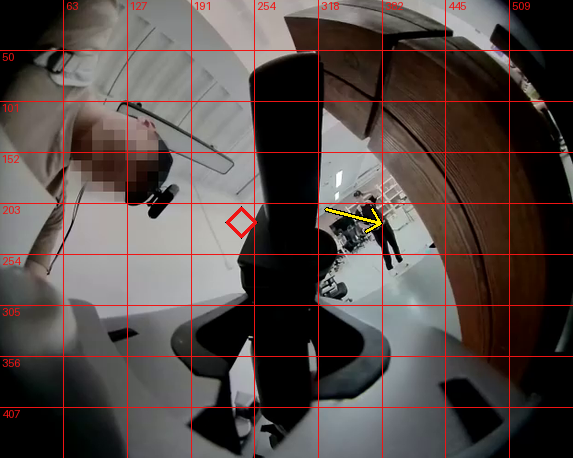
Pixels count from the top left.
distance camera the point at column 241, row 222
2.14 m
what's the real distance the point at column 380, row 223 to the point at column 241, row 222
2.47 m
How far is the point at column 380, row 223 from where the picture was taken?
2.35 m
